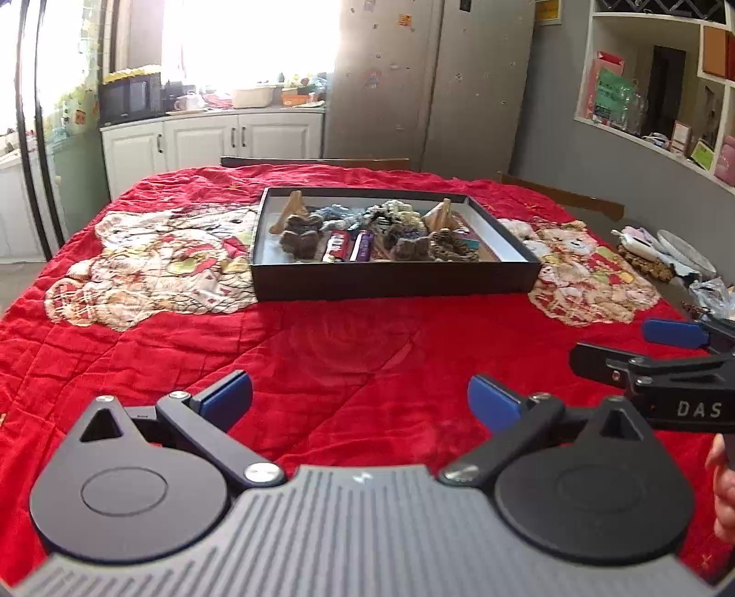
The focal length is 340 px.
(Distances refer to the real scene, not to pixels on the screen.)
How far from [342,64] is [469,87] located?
58.2cm

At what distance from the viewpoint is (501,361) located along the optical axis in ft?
0.928

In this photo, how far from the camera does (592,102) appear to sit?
0.989 metres

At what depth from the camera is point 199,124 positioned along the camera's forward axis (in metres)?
1.545

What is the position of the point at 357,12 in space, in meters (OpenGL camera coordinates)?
(-0.030, 1.154, -1.062)

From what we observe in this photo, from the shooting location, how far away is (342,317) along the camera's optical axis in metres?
0.314

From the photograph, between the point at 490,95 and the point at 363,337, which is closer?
the point at 363,337

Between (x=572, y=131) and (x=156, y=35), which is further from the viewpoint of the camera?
(x=156, y=35)

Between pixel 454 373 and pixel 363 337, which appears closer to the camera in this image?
pixel 454 373

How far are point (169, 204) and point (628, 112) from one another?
4.944 ft

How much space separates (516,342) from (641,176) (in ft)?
3.472

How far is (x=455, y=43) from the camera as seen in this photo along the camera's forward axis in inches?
46.35

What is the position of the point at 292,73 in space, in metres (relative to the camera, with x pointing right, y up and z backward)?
(-0.427, 1.296, -1.698)

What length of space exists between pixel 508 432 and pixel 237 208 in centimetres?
50.5

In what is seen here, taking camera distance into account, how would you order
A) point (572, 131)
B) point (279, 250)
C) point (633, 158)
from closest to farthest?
point (279, 250), point (633, 158), point (572, 131)

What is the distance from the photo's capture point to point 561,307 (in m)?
0.359

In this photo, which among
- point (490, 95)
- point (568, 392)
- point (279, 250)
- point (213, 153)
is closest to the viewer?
point (568, 392)

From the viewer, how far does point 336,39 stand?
112.8cm

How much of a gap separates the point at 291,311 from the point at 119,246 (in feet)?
0.946

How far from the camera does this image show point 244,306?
31.2 cm

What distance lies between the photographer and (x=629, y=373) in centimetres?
12.2

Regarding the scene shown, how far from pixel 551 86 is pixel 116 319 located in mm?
1760

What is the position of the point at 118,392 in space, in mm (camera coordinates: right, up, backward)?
(-192, -78, -207)
